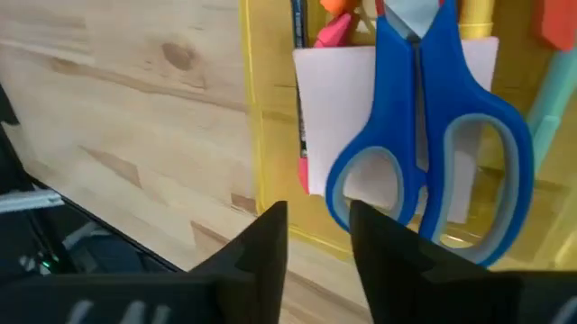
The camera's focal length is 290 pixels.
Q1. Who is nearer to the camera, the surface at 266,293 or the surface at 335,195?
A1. the surface at 266,293

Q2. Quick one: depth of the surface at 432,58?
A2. 8.7 cm

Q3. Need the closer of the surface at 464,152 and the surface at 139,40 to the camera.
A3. the surface at 464,152

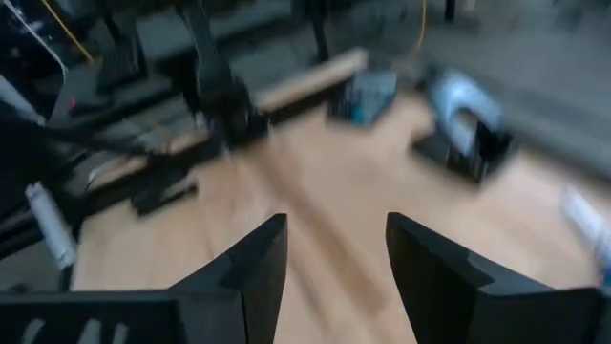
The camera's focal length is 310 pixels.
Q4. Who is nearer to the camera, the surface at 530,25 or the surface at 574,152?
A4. the surface at 574,152

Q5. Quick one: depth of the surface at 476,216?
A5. 41.5 cm

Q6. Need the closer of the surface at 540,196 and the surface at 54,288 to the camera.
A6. the surface at 540,196

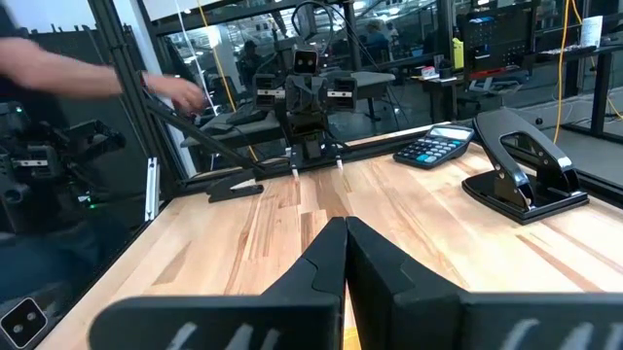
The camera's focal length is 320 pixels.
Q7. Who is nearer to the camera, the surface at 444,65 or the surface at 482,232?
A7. the surface at 482,232

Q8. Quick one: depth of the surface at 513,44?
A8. 215.1 cm

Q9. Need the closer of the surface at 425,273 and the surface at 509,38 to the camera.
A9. the surface at 425,273

